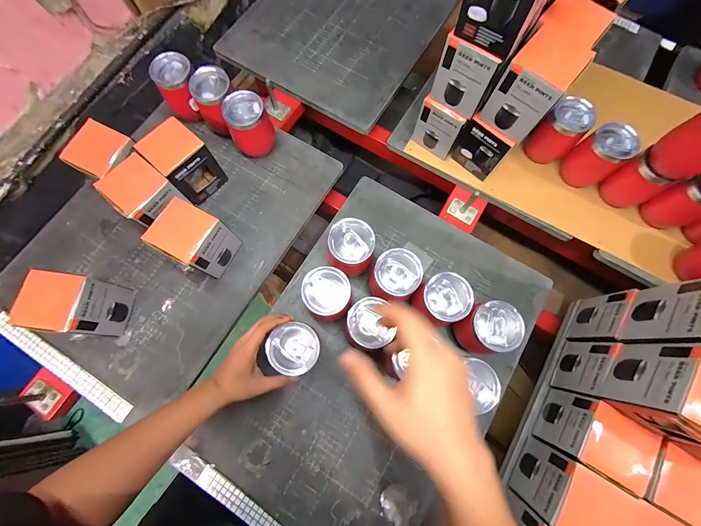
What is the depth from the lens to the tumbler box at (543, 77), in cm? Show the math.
Edge pixels: (563, 30), (485, 123)
Real size parallel to the image plane ≈ 19.7 cm
Size in pixels = √((563 − 485)² + (123 − 30)²) = 121 px
Focal length ≈ 310 px
Distance = focal length × real size / size in pixels = 310 × 19.7 / 121 = 50.5 cm
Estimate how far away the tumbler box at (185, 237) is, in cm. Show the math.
Edge pixels: (156, 217), (232, 260)
Real size parallel to the image plane ≈ 15.9 cm
Size in pixels = √((232 − 156)² + (260 − 217)²) = 87 px
Distance = focal length × real size / size in pixels = 310 × 15.9 / 87 = 56.7 cm
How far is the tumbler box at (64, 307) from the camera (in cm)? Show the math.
Edge pixels: (16, 296), (131, 313)
Real size parallel to the image plane ≈ 19.9 cm
Size in pixels = √((131 − 16)² + (313 − 296)²) = 116 px
Distance = focal length × real size / size in pixels = 310 × 19.9 / 116 = 53.2 cm
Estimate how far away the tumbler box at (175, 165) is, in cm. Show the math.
Edge pixels: (151, 131), (216, 190)
Real size parallel to the image plane ≈ 17.2 cm
Size in pixels = √((216 − 151)² + (190 − 131)²) = 88 px
Distance = focal length × real size / size in pixels = 310 × 17.2 / 88 = 60.6 cm
